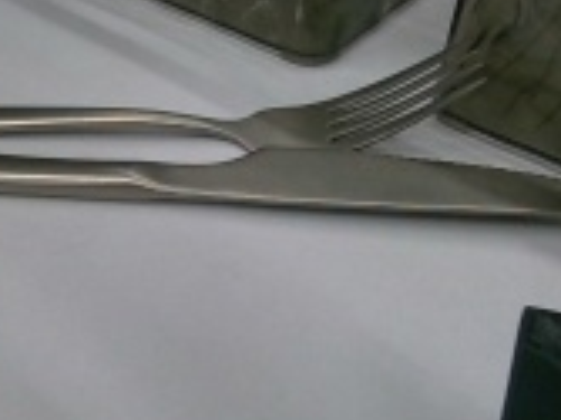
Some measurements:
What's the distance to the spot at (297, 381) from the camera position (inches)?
About 6 in.
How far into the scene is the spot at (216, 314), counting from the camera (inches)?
About 6 in.
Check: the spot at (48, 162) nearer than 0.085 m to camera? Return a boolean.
False
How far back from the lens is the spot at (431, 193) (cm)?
About 19 cm.
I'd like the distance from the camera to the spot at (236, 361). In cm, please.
About 15 cm.
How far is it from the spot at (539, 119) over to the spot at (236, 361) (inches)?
About 4 in.
